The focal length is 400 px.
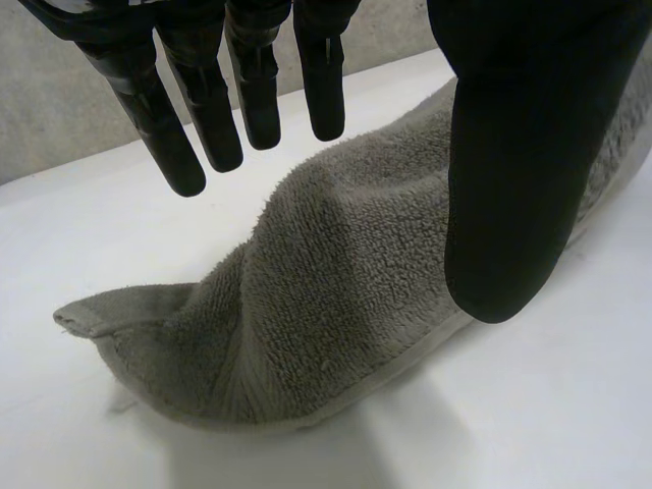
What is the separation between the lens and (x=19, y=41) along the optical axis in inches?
21.60

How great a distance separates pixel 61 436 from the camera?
0.17 m

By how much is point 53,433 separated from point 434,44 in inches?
31.72

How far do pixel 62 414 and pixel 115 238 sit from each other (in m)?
0.19

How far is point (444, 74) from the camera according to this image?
615 millimetres

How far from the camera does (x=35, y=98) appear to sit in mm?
583

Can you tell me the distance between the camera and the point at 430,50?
75.1 cm

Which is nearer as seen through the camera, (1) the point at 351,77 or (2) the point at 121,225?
(2) the point at 121,225

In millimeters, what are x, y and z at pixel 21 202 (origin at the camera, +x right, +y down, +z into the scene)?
(-388, -58, 504)

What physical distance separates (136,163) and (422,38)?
0.55m

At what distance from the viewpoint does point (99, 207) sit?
0.42 meters

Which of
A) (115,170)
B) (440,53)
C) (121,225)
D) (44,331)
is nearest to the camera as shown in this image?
(44,331)

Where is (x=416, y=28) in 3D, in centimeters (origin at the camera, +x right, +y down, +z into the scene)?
(16.2, -40.1, 72.3)

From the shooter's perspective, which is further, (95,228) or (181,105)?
(181,105)

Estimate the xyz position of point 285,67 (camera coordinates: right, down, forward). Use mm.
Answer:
(-70, -308, 680)

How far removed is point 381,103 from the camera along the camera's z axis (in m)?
0.56

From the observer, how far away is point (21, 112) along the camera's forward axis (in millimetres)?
585

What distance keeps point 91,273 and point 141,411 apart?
0.16 metres

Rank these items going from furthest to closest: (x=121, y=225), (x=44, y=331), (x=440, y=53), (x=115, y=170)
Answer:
(x=440, y=53) → (x=115, y=170) → (x=121, y=225) → (x=44, y=331)

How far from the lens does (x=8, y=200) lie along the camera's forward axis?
1.719 feet

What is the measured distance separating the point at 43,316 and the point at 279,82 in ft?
1.79

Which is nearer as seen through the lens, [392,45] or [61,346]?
[61,346]

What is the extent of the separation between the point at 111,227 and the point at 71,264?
0.192ft
